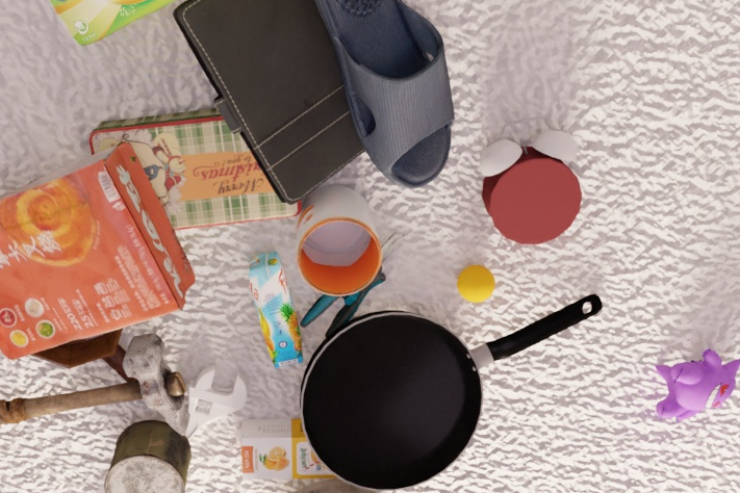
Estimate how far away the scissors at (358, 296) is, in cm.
103.3
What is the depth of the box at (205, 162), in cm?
96.2
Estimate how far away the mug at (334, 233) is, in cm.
96.3
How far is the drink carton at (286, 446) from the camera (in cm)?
111.4
